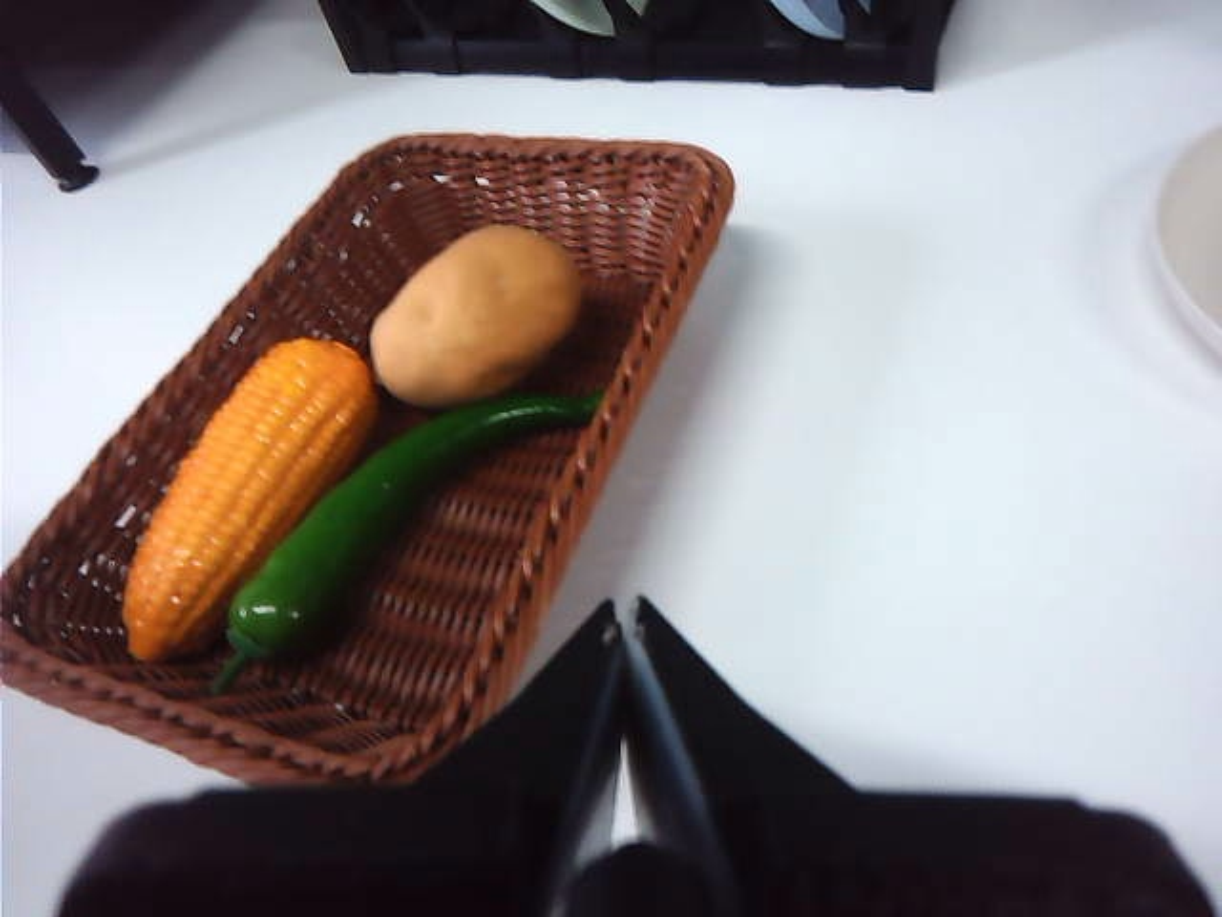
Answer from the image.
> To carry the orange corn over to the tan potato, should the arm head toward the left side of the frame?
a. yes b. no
b
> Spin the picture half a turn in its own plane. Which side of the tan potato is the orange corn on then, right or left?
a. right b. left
a
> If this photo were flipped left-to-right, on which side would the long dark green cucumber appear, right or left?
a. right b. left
a
